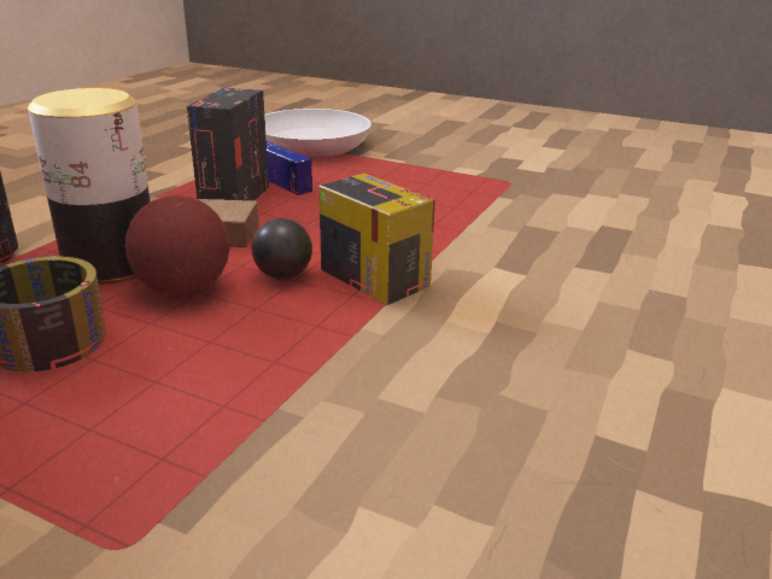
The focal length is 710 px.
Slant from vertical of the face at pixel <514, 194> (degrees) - 90 degrees
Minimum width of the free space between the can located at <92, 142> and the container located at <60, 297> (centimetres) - 3.9 cm
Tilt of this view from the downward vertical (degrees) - 62 degrees
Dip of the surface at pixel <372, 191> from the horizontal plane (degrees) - 0 degrees
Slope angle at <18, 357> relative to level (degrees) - 89 degrees
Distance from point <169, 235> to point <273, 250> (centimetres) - 7.1 cm
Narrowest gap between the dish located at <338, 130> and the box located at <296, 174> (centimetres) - 3.2 cm
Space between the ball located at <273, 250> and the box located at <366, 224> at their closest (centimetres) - 0.7 cm
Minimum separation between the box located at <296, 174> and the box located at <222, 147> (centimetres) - 0.9 cm
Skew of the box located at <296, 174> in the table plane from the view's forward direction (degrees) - 42 degrees
